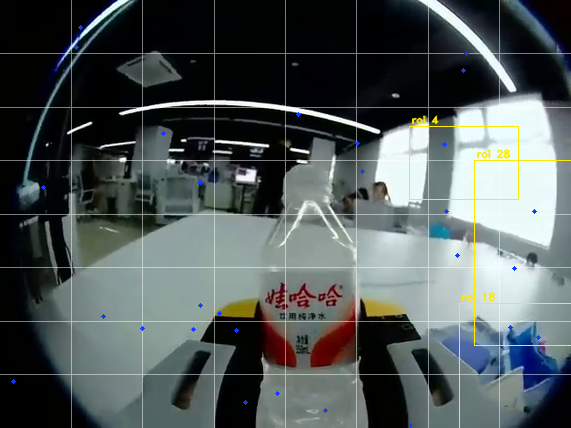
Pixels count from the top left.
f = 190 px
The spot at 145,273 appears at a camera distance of 0.2 m.
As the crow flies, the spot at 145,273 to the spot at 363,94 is 3.8 m.
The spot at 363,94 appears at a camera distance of 2.8 m.
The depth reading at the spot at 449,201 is 2.2 m.
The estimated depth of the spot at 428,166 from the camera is 2.6 m.
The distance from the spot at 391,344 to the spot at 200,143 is 3.6 m.
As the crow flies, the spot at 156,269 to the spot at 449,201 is 3.1 m.
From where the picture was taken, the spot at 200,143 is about 2.8 m away.
